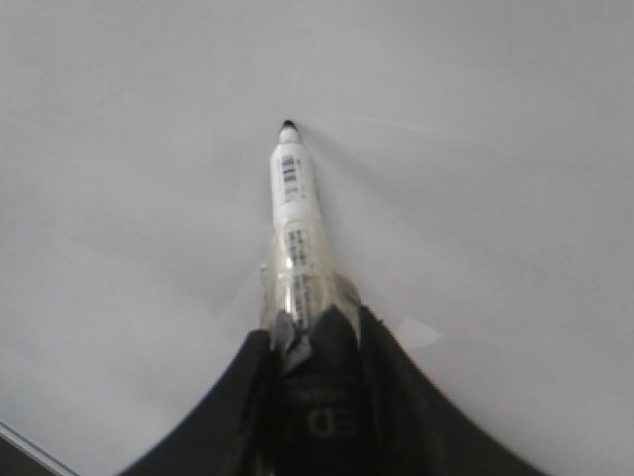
camera-to-point at x=595, y=40 distance (cm) = 14.6
the point at x=70, y=155 depth (cm) = 26.1
depth to the point at x=401, y=213 (cm) = 19.4
sensor-to-point at x=346, y=77 distance (cm) = 18.2
the point at x=463, y=166 distance to camera (cm) = 17.7
the point at x=70, y=155 / the point at x=346, y=77 distance (cm) = 15.4
